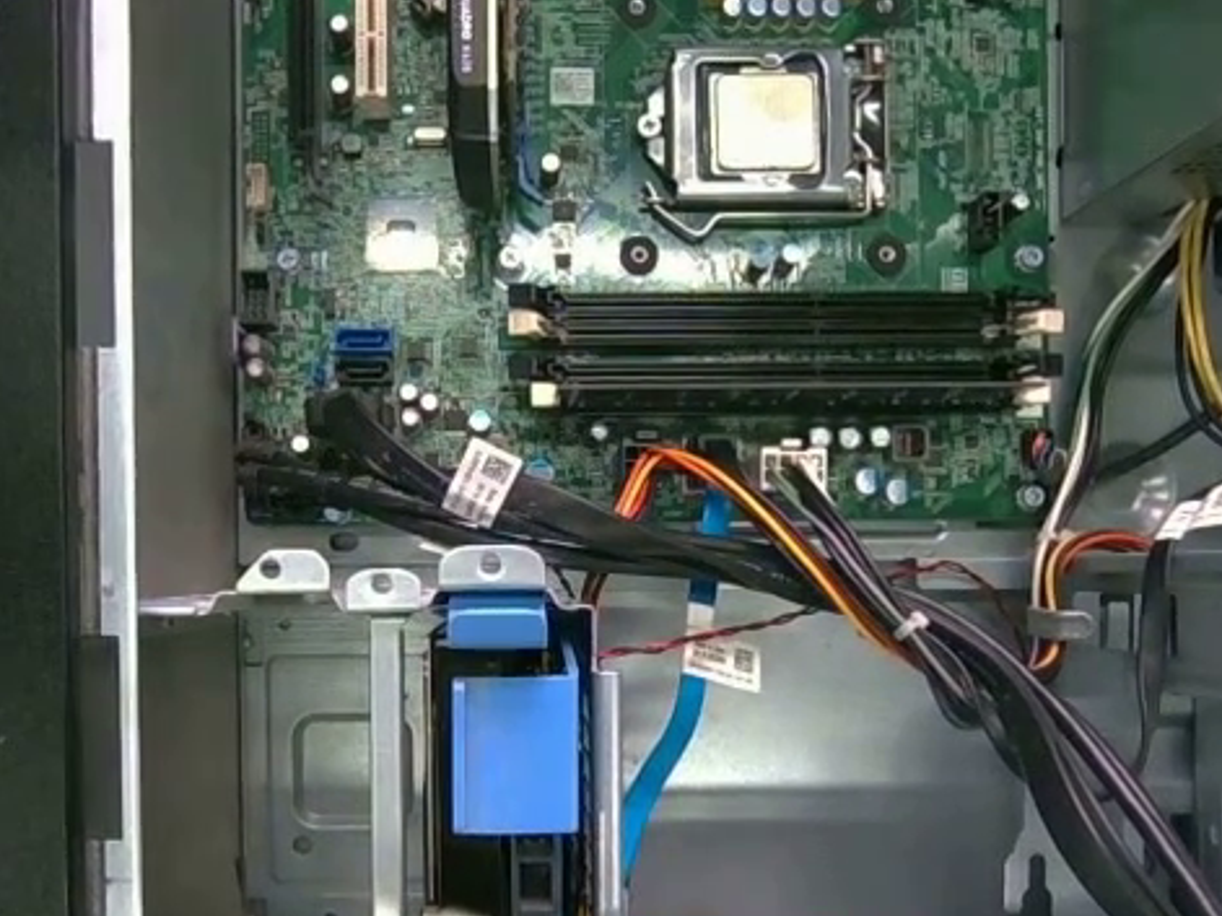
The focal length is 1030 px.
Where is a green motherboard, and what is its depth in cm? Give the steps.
Location: (364, 234)
Opposite edges: (242, 237), (1046, 237)
Size in pixels = 1046 − 242 = 804 px
Real size ≈ 24.5 cm
Distance = focal length × real size / size in pixels = 1030 × 24.5 / 804 = 31.4 cm
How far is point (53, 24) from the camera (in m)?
0.15
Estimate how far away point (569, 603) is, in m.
0.18
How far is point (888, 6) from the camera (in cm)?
31.0
